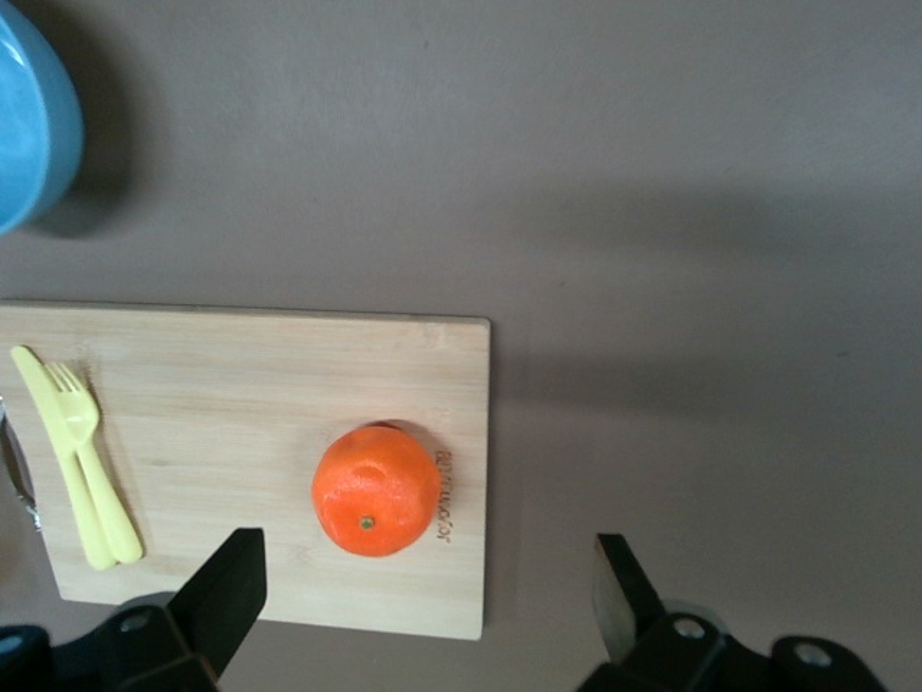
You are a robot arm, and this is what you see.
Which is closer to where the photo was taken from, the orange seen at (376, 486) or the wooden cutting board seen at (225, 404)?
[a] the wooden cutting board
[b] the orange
b
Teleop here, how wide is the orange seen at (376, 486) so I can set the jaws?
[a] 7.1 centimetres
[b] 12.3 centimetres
a
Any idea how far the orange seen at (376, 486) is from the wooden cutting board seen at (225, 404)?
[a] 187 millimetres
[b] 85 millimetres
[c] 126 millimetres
c
